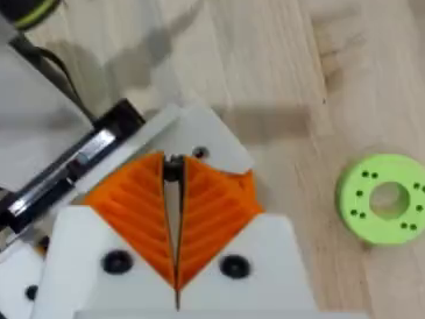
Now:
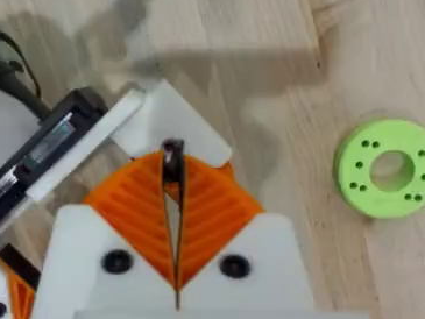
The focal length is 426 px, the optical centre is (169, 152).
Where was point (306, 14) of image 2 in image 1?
[314, 57]
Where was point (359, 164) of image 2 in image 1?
[359, 193]
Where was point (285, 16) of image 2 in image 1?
[296, 58]
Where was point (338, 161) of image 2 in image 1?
[340, 189]
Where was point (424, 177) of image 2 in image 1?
[419, 208]
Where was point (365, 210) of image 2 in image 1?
[364, 235]
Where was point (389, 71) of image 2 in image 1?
[387, 111]
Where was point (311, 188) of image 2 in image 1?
[315, 214]
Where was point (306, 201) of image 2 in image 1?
[310, 227]
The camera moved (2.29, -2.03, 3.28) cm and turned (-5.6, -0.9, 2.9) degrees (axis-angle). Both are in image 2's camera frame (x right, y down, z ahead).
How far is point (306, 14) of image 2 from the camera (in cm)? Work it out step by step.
Match in image 1: (314, 57)
Lens distortion: small
Corrected for the turn = (314, 57) rotated by (5.6, 0.9, -2.9) degrees = (319, 4)
Disparity in x = 319 - 306 = 13 px
Pixels from centre = 319 - 169 = 150 px
Depth = (focal length * move right - pixels from centre * move ahead) / disparity = (426 * 2.29 - 150 * 3.28) / 13 = (975.54 - 492) / 13 = 483.54 / 13 = 37.2 cm
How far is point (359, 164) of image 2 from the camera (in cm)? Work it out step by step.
Match in image 1: (359, 193)
Lens distortion: small
Corrected for the turn = (359, 193) rotated by (5.6, 0.9, -2.9) degrees = (367, 142)
Disparity in y = 142 - 164 = -22 px
Pixels from centre = 142 - 152 = -10 px
Depth = (focal length * move down - pixels from centre * move ahead) / disparity = (426 * (-2.03) - (-10) * 3.28) / (-22) = (-864.78 - (-32.8)) / (-22) = -831.98 / (-22) = 37.8 cm
